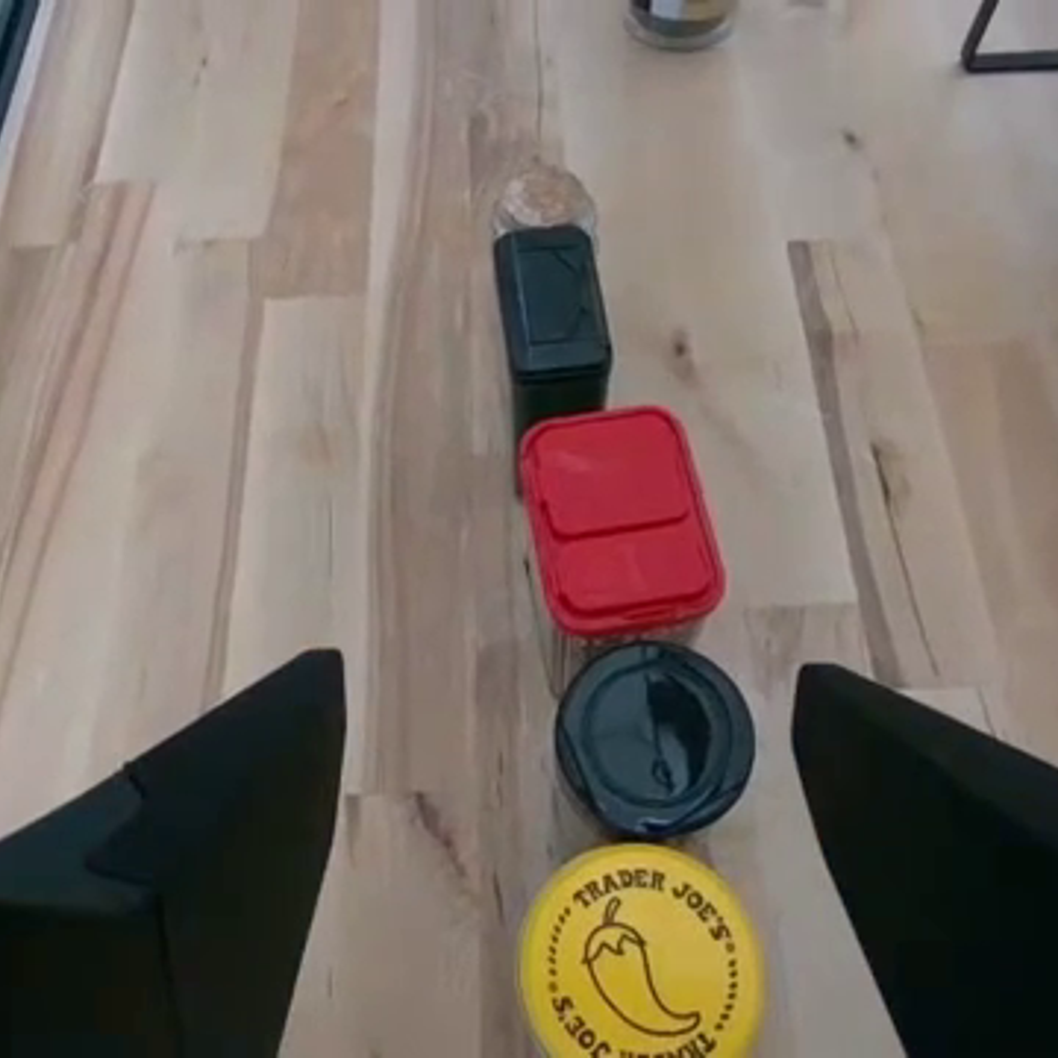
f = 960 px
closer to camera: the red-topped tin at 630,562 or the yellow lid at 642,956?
yellow lid
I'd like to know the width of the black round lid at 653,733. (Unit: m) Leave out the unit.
0.043
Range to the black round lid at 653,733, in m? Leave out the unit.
0.211
